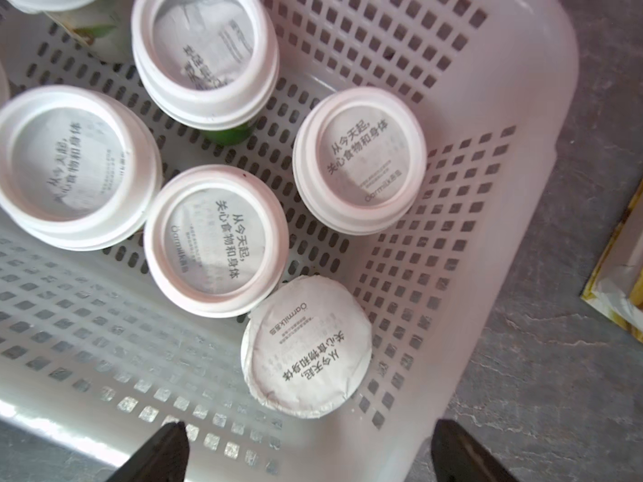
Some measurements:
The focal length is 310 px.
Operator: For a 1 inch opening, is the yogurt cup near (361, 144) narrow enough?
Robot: No.
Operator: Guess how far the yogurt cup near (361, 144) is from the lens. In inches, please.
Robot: Maybe 6.6 inches.
